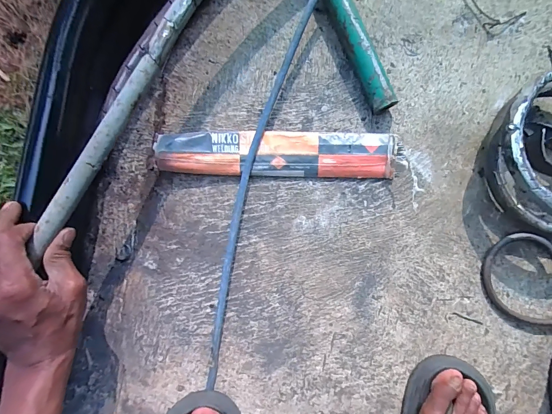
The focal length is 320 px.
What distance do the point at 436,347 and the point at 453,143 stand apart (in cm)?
26.8

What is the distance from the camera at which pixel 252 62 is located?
428 millimetres

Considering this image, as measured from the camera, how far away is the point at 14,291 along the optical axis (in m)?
0.272

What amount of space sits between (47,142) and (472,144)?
0.501m

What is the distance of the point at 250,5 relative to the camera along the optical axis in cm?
43.1

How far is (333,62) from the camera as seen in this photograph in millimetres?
423

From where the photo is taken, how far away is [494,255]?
1.308 feet

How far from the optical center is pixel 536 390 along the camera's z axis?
0.401 metres

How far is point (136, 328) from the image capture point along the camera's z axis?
0.424m

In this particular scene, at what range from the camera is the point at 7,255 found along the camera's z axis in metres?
0.278

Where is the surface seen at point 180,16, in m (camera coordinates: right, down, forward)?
(-0.098, -0.198, 0.339)

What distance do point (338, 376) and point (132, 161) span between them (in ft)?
1.270

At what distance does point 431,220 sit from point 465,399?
0.217 meters

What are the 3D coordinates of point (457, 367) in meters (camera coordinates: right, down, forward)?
(0.222, 0.195, 0.380)

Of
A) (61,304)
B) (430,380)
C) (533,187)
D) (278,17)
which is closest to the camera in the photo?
(61,304)

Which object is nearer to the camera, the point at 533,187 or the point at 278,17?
the point at 533,187

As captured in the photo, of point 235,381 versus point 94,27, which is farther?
point 235,381

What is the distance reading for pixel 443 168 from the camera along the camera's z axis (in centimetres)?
41.2

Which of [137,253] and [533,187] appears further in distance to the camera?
[137,253]

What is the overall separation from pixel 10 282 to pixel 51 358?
82 millimetres

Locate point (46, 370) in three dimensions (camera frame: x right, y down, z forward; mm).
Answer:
(-203, 145, 296)

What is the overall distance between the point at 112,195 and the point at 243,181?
0.573 ft

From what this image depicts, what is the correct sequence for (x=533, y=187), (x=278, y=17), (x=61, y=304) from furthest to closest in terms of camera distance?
(x=278, y=17) → (x=533, y=187) → (x=61, y=304)
